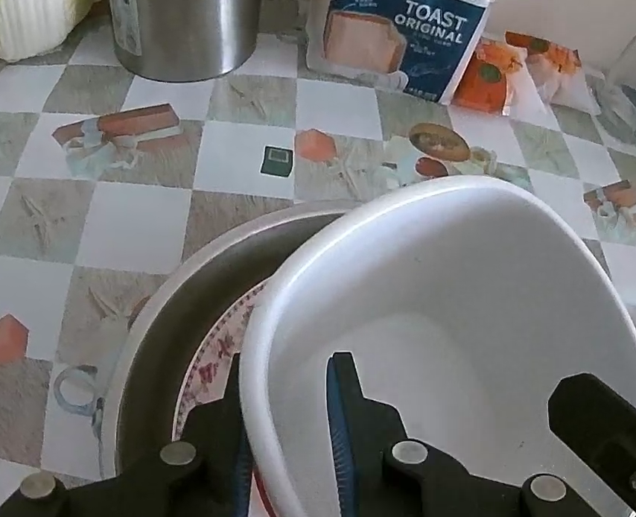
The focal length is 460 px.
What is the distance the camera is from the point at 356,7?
0.293m

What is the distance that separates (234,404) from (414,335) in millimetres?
79

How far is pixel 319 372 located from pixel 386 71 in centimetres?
28.1

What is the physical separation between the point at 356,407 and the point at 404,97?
33.0cm

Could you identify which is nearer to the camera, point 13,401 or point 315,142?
point 13,401

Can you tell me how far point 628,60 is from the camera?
1.227 ft

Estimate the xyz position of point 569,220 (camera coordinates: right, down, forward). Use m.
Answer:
(0.212, -0.031, 0.342)

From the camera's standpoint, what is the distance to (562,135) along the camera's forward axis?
395mm

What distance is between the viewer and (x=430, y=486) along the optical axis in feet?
0.226

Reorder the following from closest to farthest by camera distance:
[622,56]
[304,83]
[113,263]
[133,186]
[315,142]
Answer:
[113,263], [133,186], [315,142], [304,83], [622,56]

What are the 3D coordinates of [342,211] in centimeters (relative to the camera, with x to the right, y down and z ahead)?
(1.2, -2.3, 22.6)

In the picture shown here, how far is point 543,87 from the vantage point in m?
0.393

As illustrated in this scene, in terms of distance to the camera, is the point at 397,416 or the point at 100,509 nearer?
the point at 100,509

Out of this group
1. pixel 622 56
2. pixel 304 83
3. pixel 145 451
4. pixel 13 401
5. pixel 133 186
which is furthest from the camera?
pixel 622 56

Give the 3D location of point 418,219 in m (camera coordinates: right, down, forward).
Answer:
(0.026, -0.010, 0.115)

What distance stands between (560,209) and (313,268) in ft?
1.055

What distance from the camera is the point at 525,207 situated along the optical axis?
0.387ft

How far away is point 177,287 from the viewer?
7.48 inches

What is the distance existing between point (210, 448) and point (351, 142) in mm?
282

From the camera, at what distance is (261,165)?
30.4 centimetres

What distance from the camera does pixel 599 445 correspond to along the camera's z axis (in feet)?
0.302

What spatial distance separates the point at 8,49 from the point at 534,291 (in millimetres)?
390
